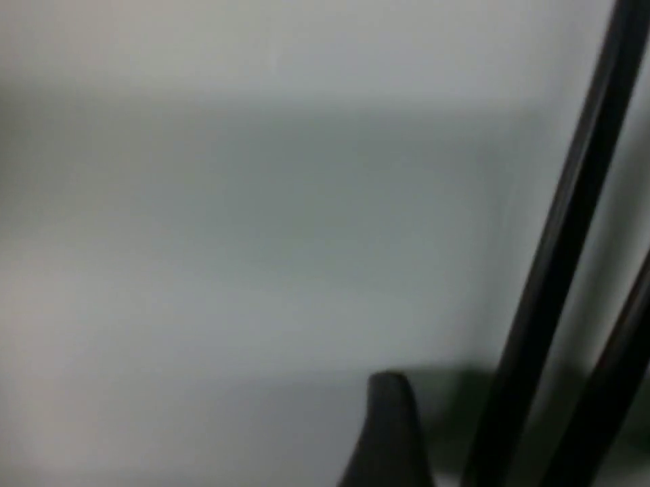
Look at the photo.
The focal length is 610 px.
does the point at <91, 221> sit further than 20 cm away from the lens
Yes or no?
no
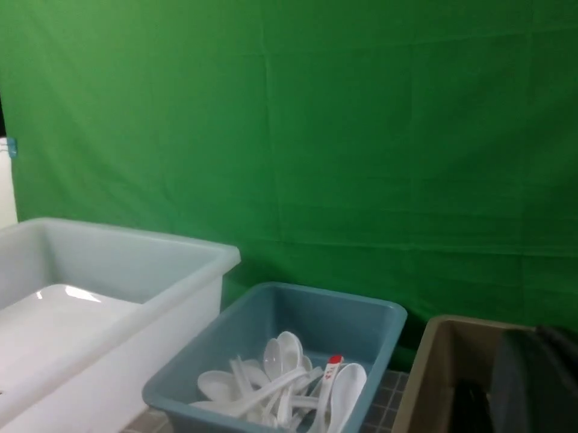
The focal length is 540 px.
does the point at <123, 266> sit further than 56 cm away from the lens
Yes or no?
yes
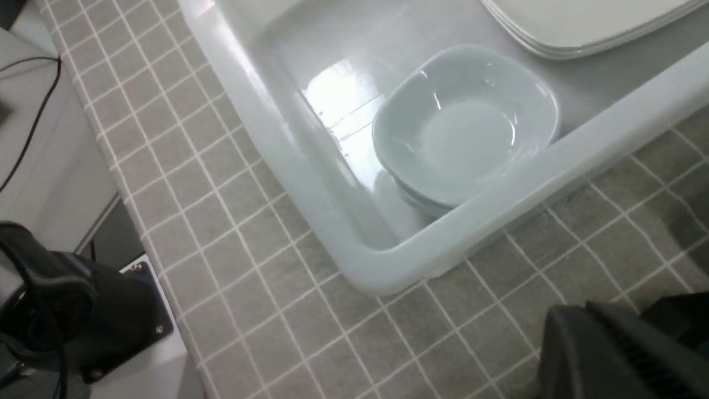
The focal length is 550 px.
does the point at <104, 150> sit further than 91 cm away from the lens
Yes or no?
no
